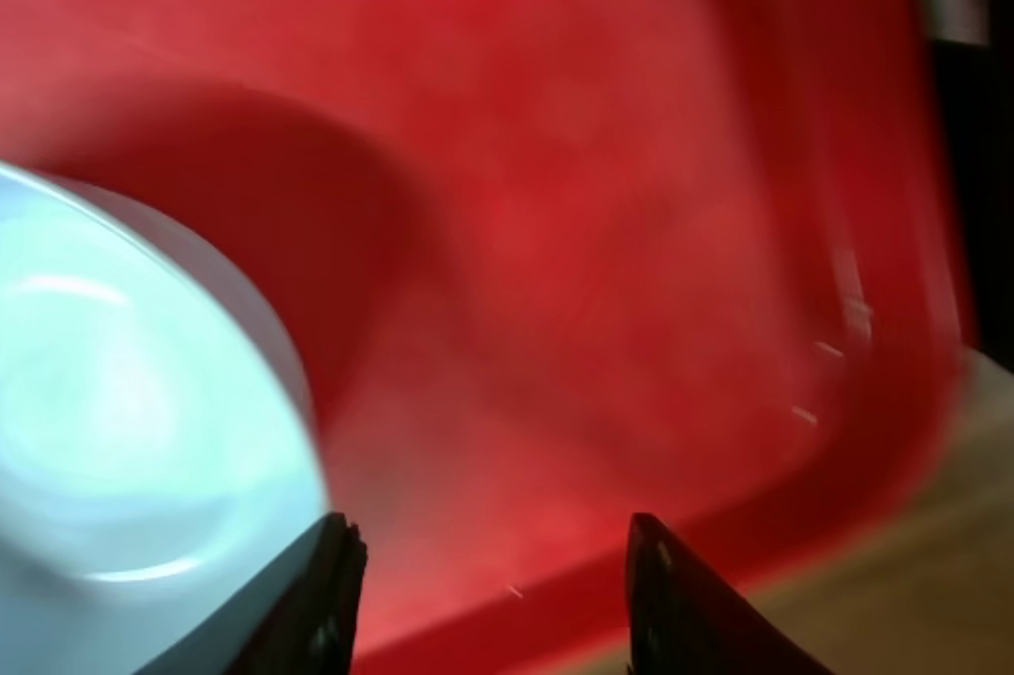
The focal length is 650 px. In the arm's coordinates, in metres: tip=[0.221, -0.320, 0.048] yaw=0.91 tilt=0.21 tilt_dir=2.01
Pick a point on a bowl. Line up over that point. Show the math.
Bowl: at (78, 418)
Where the gripper would land: (468, 405)
Error right in the image: about -0.082 m
Error up in the image: about 0.002 m
Image right, in the arm's axes = (cos(yaw), sin(yaw)) = (cos(0.91), sin(0.91)) = (0.614, 0.790)
Image up, in the arm's axes = (-sin(yaw), cos(yaw)) = (-0.790, 0.614)
Move = error right * image right + error up * image up = -0.082 * (0.614, 0.790) + 0.002 * (-0.790, 0.614) = (-0.052, -0.064) m
Target = tip + move = (0.221, -0.320) + (-0.052, -0.064) = (0.169, -0.384) m
Distance to move = sqrt((-0.052)^2 + (-0.064)^2) = 0.082 m
Lined up already (within 0.02 m)? 0.082 >= 0.02, so no
